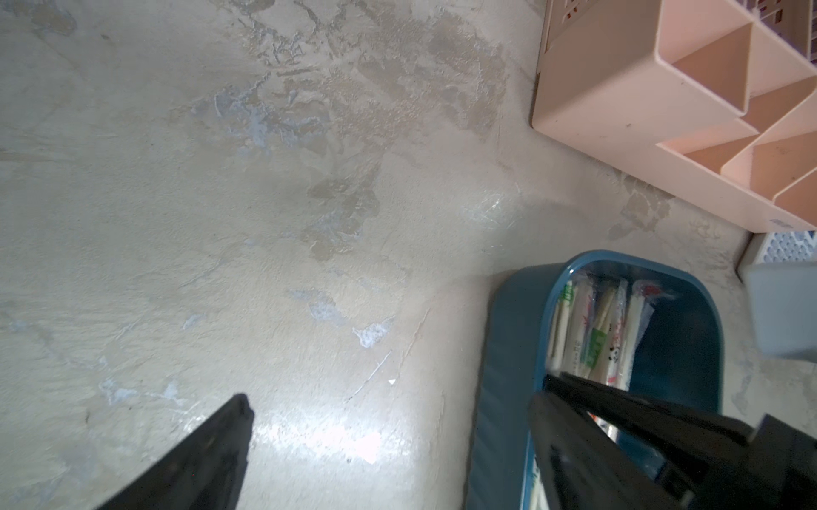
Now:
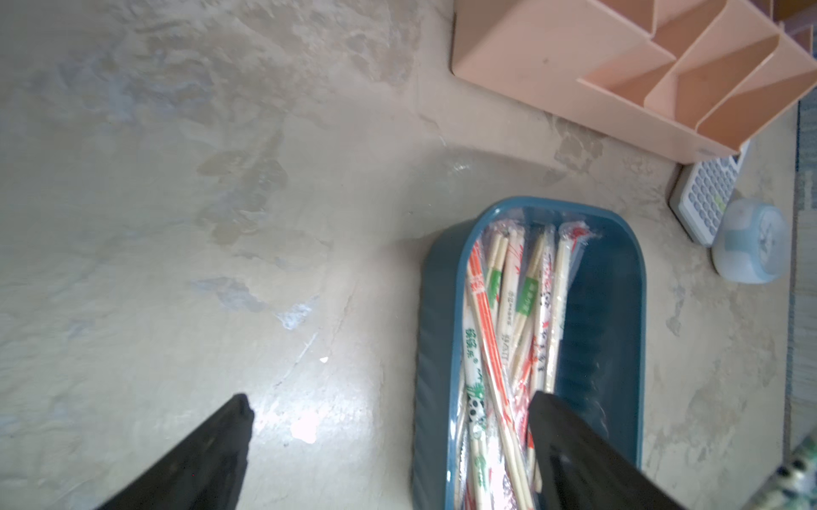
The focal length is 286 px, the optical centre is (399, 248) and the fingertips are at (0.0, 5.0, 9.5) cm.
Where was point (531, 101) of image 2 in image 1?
[603, 158]
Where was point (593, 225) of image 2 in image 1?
[668, 286]
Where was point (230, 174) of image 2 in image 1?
[334, 199]
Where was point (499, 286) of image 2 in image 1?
[567, 334]
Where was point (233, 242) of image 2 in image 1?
[328, 259]
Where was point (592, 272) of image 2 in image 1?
[658, 332]
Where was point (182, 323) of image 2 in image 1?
[277, 327]
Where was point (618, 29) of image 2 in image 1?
[712, 106]
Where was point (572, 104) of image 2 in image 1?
[646, 165]
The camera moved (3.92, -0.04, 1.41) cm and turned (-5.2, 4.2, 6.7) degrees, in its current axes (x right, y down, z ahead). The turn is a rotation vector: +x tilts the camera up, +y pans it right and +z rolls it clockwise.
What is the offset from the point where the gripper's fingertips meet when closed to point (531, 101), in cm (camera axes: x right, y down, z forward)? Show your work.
Same point in image 1: (603, 158)
Lens distortion: small
Without the rotation = (603, 158) rotated by (5.2, -4.2, -6.7) degrees = (567, 112)
Parallax in x = 567 − 531 = 36 px
Pixels from centre = 567 − 399 = 168 px
Depth = (focal length × move right − pixels from centre × move ahead) / parallax = (286 × 3.92 − 168 × 1.41) / 36 = (1121.12 − 236.88) / 36 = 884.24 / 36 = 24.6 cm
Right of the camera ≈ 11.4 cm
Down from the camera ≈ -11.8 cm
Offset = (right, down, depth) − fingertips = (11.4, -11.8, 24.6) − (0.0, 5.0, 9.5) = (11.4, -16.8, 15.1) cm
If I closed now, would that point be between the fingertips? no
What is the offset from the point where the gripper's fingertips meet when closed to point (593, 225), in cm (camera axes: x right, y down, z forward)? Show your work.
Same point in image 1: (668, 286)
Lens distortion: small
Without the rotation = (668, 286) rotated by (5.2, -4.2, -6.7) degrees = (631, 230)
Parallax in x = 631 − 593 = 38 px
Pixels from centre = 631 − 399 = 232 px
Depth = (focal length × move right − pixels from centre × move ahead) / parallax = (286 × 3.92 − 232 × 1.41) / 38 = (1121.12 − 327.12) / 38 = 794 / 38 = 20.9 cm
Right of the camera = (x − centre x) × depth / focal length = (593 − 399) × 20.9 / 286 = 14.2 cm
Down from the camera = (y − centre y) × depth / focal length = (225 − 248) × 20.9 / 286 = -1.7 cm
Offset = (right, down, depth) − fingertips = (14.2, -1.7, 20.9) − (0.0, 5.0, 9.5) = (14.2, -6.7, 11.4) cm
If I closed now, would that point be between the fingertips? no
